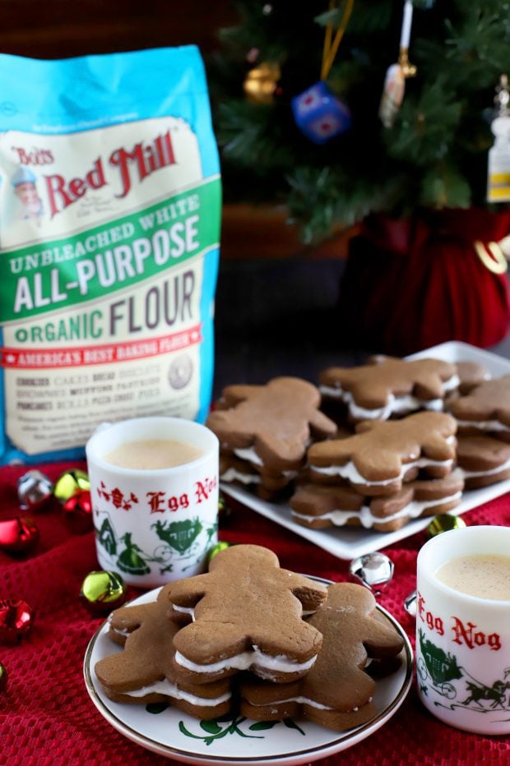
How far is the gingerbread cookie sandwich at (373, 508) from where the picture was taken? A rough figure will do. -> It's about 81cm away.
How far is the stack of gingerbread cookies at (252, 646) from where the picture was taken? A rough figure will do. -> It's about 65cm away.
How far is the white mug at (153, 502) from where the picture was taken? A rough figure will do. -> It's about 77cm away.
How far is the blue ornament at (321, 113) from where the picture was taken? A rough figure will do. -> It's about 104cm away.
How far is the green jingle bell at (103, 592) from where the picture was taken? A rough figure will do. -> It's about 77cm away.
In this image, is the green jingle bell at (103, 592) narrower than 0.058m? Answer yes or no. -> yes
